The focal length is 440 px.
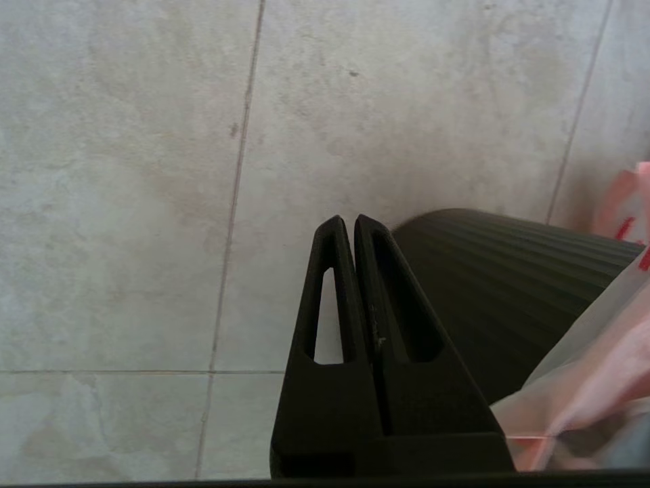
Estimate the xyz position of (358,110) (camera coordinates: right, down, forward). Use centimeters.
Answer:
(2.5, -10.4, 34.7)

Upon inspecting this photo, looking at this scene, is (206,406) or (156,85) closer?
(156,85)

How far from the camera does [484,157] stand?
39.1cm

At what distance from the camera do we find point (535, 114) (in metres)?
0.396

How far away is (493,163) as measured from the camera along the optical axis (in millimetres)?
395

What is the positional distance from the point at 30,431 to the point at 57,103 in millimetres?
245

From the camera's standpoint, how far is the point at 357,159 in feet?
1.170

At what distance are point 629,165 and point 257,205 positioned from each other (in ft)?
1.207

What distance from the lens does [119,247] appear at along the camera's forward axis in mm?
319

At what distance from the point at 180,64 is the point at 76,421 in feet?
0.925

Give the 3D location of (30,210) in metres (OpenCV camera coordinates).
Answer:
(-0.202, -0.023, 0.295)

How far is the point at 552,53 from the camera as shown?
38.8 cm

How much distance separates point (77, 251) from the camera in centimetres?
31.0

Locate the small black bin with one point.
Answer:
[511, 284]

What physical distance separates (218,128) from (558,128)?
0.992 ft

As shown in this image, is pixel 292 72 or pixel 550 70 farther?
pixel 550 70

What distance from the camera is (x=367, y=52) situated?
339 millimetres
